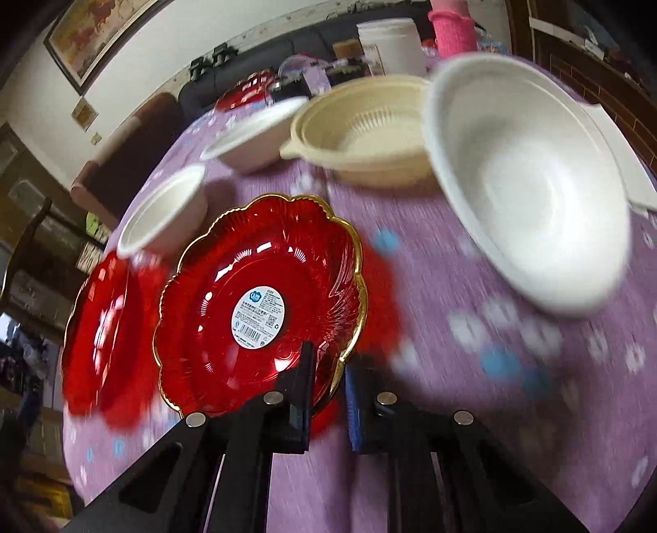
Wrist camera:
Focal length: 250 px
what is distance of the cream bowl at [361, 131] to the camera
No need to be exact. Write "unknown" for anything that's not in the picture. 22 cm.
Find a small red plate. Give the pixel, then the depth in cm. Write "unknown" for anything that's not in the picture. [259, 312], 16 cm
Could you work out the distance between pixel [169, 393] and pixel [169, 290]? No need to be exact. 8 cm.
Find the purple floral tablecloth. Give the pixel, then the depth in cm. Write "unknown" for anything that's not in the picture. [472, 369], 11 cm
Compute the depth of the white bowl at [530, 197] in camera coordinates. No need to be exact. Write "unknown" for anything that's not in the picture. 12 cm.
